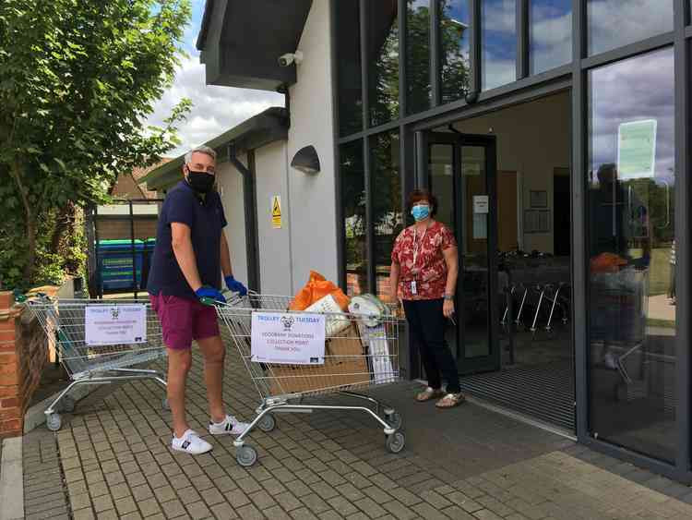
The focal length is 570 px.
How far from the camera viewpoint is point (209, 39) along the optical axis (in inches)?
297

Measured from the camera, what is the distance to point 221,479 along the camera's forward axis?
3.48 m

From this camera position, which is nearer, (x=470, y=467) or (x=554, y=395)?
(x=470, y=467)

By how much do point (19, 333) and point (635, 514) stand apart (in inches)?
175

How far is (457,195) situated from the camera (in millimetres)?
5348

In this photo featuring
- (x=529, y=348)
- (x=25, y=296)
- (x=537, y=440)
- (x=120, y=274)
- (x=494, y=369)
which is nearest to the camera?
(x=537, y=440)

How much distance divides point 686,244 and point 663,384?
2.68 ft

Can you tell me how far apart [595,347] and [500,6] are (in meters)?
2.60

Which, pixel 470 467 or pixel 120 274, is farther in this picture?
pixel 120 274

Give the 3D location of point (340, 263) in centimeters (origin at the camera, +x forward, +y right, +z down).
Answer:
(657, -6, 4)

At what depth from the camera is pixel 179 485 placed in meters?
3.44

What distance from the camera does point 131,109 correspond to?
7.14 meters

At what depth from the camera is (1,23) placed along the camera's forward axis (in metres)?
6.07

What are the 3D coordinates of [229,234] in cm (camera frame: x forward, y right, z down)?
(1101, -224, -50)

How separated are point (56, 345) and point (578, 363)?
3940mm

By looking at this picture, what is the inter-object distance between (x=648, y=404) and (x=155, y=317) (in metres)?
3.66

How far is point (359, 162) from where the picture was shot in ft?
20.2

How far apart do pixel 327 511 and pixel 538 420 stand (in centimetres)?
193

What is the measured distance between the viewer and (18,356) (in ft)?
14.5

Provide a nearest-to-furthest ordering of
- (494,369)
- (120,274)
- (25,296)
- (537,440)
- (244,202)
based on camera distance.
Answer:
(537,440), (25,296), (494,369), (244,202), (120,274)

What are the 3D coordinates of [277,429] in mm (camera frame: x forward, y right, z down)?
(4297, -515, 1272)

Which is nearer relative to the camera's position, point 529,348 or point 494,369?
point 494,369

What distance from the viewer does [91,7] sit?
6.82 metres
